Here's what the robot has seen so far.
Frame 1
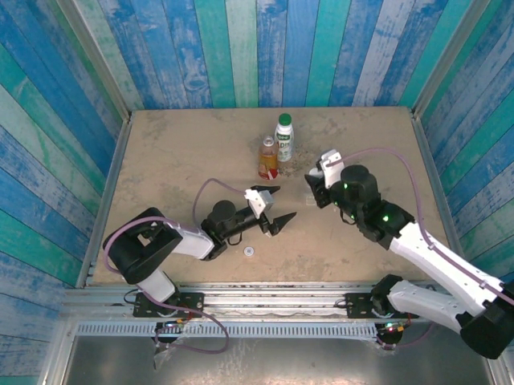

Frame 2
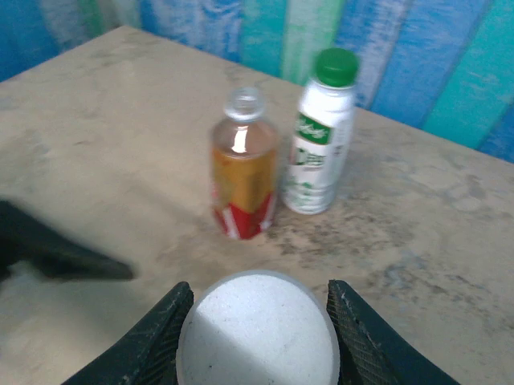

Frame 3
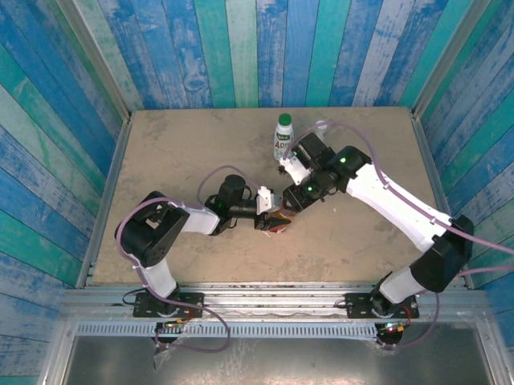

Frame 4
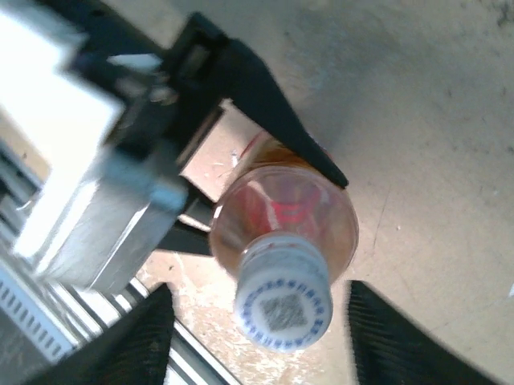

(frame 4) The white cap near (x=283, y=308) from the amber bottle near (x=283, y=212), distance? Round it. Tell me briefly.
About 4 centimetres, straight-line.
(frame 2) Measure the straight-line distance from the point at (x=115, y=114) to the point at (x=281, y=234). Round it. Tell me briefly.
approx 36 centimetres
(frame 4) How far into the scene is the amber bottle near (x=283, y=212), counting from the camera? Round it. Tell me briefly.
Somewhere near 12 centimetres.
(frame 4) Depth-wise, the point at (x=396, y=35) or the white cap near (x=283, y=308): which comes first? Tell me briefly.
It's the white cap near (x=283, y=308).
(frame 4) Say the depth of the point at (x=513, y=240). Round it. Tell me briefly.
It's about 24 centimetres away.
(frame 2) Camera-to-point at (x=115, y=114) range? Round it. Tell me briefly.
53 centimetres.
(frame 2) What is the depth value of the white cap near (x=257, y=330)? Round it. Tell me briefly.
Estimated at 8 centimetres.
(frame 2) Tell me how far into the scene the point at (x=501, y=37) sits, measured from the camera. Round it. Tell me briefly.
42 centimetres.
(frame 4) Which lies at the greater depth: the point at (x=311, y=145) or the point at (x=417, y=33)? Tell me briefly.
The point at (x=417, y=33), it's more distant.
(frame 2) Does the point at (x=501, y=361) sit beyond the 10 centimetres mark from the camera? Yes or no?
yes
